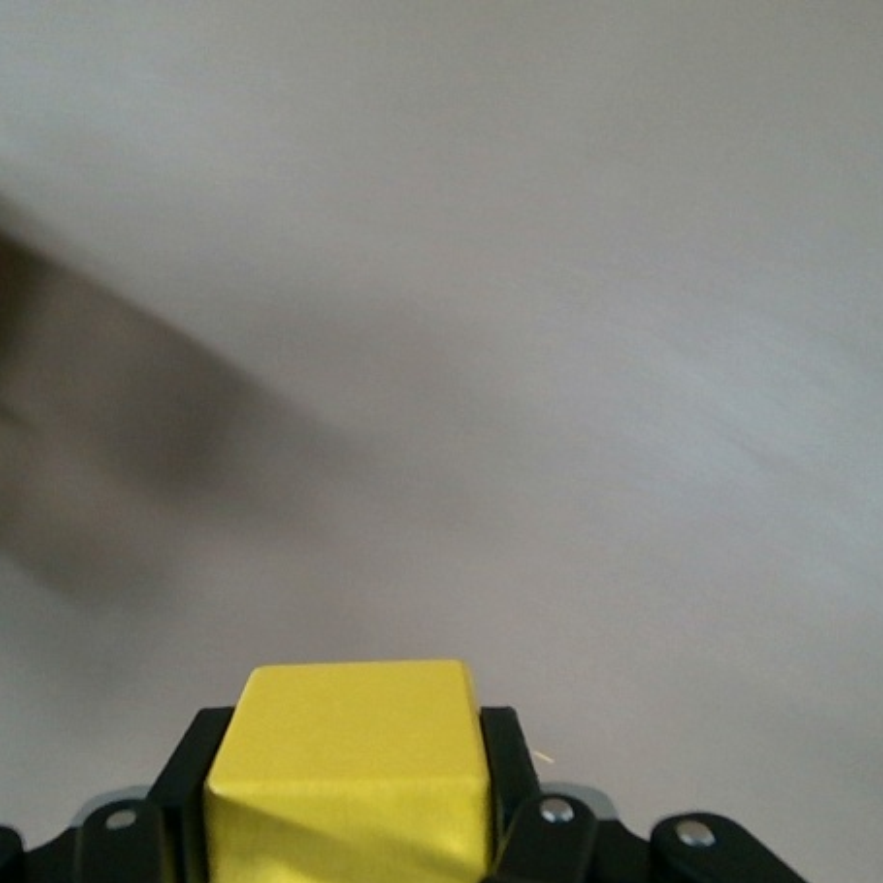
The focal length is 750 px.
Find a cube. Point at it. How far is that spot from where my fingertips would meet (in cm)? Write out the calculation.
Where the fingertips would meet: pixel (356, 742), depth ~ 16.4 cm
Cube: pixel (344, 777), depth ~ 12.8 cm
Forward = object depth - fingertip depth = 12.8 - 16.4 = -3.6 cm
Right of the fingertips ~ 0.0 cm
Down from the fingertips ~ -0.7 cm
Total distance = sqrt(forward**2 + right**2 + down**2) = sqrt((-3.6)**2 + 0.0**2 + (-0.7)**2) = 3.7 cm
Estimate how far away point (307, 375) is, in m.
0.411
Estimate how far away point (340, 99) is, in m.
0.386
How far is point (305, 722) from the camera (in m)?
0.146
